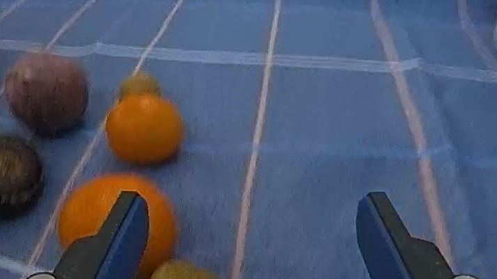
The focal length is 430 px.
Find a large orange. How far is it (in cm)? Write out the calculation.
Pixel: (142, 125)
Opposite edges: (106, 129), (183, 129)
Apparent size = 183 - 106 = 77 px
True size ~ 3.9 cm
Depth = focal length * true size / apparent size = 430 * 3.9 / 77 = 21.8 cm
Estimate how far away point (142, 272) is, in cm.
14.4
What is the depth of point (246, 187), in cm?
19.8
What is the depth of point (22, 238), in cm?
16.8
